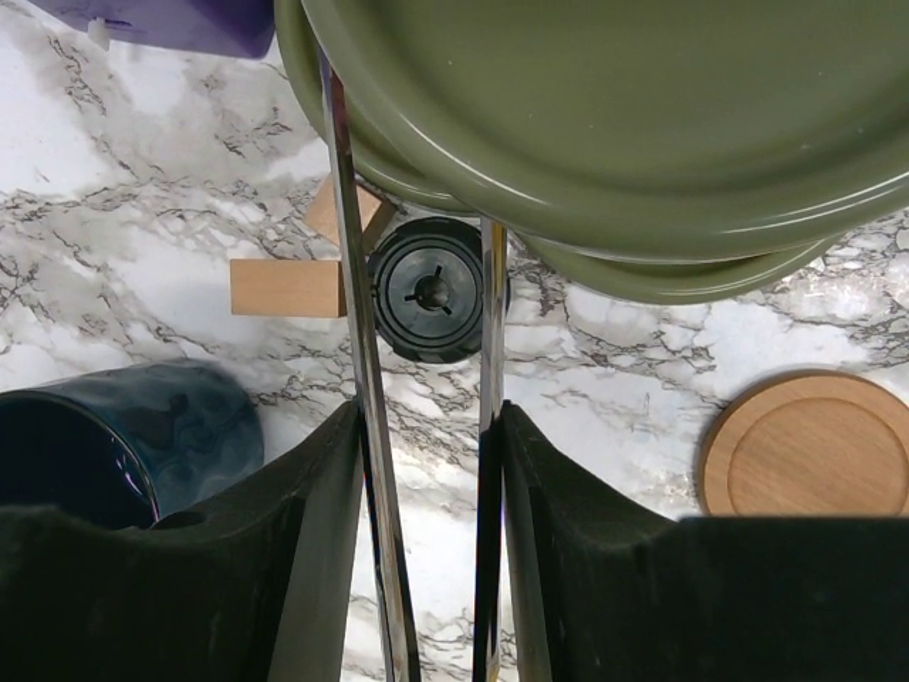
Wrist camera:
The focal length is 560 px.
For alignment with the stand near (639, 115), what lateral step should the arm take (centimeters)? 3.7 right
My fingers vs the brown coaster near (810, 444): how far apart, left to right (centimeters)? 15.1 right
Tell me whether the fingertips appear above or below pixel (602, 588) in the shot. above
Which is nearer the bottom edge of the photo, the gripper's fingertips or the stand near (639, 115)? the gripper's fingertips
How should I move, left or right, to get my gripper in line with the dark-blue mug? left
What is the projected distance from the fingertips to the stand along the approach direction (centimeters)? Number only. 0.8
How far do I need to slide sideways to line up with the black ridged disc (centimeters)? 0.6 left
